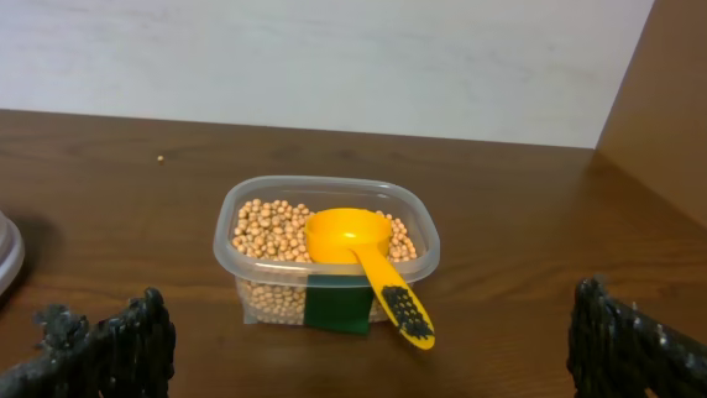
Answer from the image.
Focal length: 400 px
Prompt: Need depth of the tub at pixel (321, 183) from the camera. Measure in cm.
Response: 34.7 centimetres

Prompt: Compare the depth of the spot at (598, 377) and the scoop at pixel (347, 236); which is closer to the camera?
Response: The spot at (598, 377)

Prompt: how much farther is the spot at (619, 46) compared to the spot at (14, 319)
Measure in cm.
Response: 32.4 centimetres

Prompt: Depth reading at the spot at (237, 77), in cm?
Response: 56.3 centimetres

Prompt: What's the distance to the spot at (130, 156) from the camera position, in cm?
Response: 49.3 centimetres

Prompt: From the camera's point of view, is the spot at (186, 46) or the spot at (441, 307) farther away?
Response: The spot at (186, 46)

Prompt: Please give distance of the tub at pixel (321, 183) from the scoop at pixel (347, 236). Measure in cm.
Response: 6.6 centimetres

